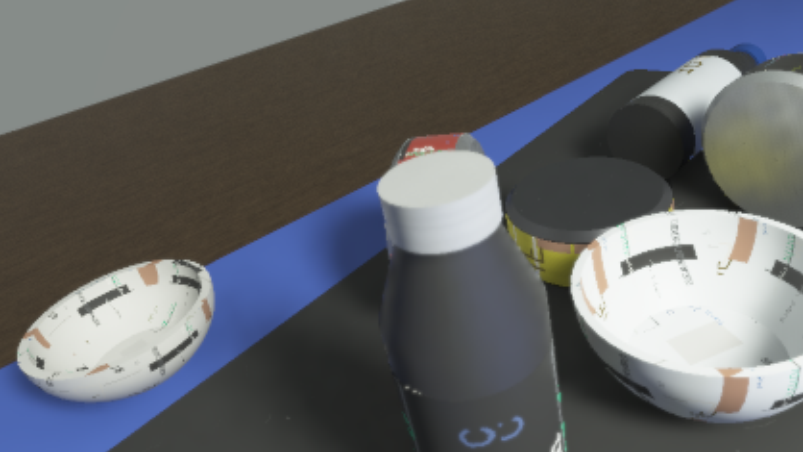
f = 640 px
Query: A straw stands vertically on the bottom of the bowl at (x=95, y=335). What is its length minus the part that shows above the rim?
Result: 1.2 inches.
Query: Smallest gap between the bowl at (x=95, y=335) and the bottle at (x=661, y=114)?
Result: 9.7 inches.
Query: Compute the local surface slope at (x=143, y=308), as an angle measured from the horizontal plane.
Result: 51 degrees.
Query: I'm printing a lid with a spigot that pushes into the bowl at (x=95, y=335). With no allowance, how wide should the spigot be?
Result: 3.1 inches.
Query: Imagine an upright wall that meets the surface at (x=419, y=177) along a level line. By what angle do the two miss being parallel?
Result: 90 degrees.
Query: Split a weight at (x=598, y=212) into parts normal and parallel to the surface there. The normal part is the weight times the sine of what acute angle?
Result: 90 degrees.
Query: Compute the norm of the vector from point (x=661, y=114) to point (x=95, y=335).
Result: 13.1 inches.
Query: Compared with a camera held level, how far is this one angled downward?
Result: 30 degrees.
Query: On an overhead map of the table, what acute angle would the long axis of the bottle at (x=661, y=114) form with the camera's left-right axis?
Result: 42 degrees.
